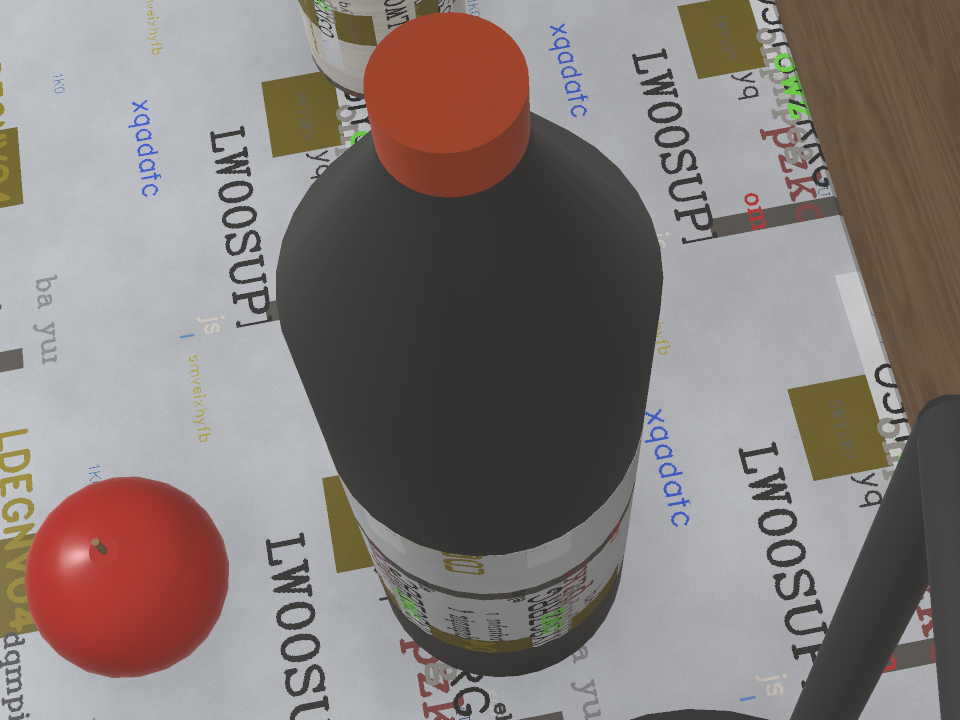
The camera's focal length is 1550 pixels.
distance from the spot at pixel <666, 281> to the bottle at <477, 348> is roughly 30.1 cm
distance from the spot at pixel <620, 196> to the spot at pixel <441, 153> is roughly 7.6 cm
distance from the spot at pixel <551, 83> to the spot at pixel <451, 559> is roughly 28.9 cm
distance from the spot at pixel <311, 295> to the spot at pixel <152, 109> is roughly 34.2 cm
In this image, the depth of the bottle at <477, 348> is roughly 31.6 cm.
